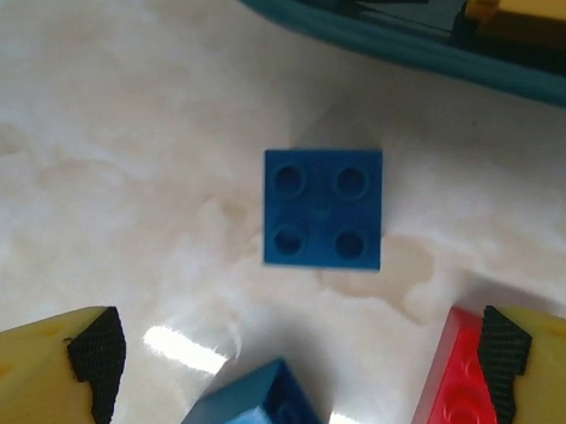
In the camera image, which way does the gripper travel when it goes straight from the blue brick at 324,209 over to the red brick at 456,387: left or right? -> right
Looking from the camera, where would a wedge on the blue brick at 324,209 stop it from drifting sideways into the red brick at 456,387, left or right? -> right
